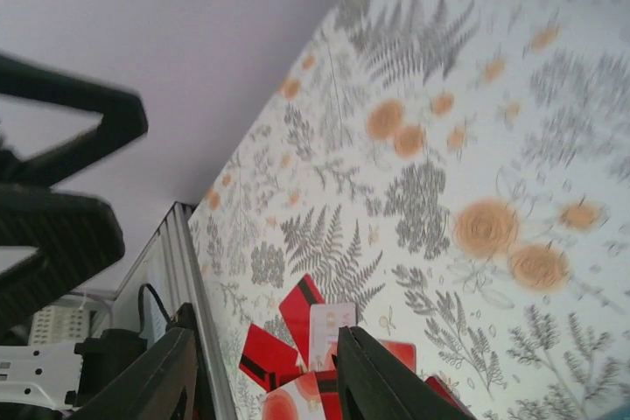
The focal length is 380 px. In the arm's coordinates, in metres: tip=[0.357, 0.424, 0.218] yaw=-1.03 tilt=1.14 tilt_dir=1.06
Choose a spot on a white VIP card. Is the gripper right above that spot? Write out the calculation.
White VIP card: pixel (332, 317)
Spot straight below the gripper: (545, 379)
Gap right in the picture ≈ -0.154 m
Gap up in the picture ≈ 0.059 m
Picture right, in the arm's axes = (cos(yaw), sin(yaw)) = (cos(-1.03), sin(-1.03)) = (0.515, -0.857)
Picture up, in the arm's axes = (-sin(yaw), cos(yaw)) = (0.857, 0.515)
Move = gap right × picture right + gap up × picture up = -0.154 × (0.515, -0.857) + 0.059 × (0.857, 0.515) = (-0.029, 0.162) m
Goal = tip + move = (0.357, 0.424) + (-0.029, 0.162) = (0.328, 0.586) m
Distance to move = √((-0.029)² + 0.162²) = 0.165 m
Lined up (within 0.02 m)? 0.165 ≥ 0.02, so no
